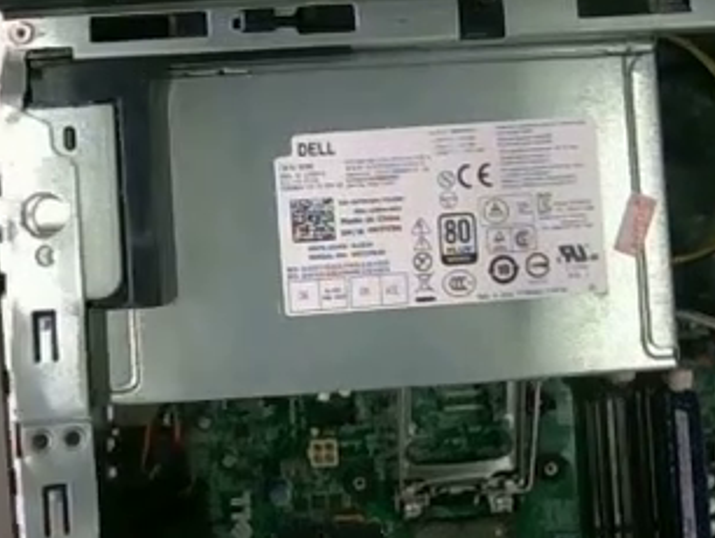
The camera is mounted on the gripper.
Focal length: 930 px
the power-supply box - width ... 79 mm
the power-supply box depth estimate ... 221 mm
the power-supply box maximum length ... 117 mm
